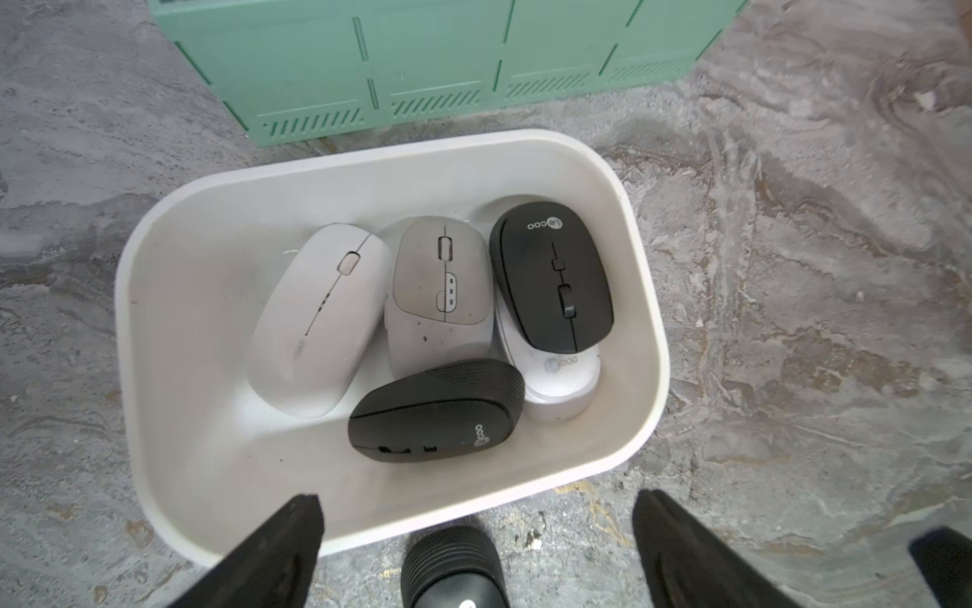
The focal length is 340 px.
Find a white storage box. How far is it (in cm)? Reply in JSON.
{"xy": [224, 457], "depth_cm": 17.8}
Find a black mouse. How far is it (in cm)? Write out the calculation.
Position in the image: (548, 269)
Opposite edges: (526, 203), (576, 352)
Apparent size = sqrt((576 - 526)^2 + (352 - 203)^2) = 157 px
True size: about 8.7 cm
Depth = focal length * true size / apparent size = 340 * 8.7 / 157 = 18.8 cm
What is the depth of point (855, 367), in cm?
26.1
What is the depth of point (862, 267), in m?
0.272
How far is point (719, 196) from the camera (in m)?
0.262
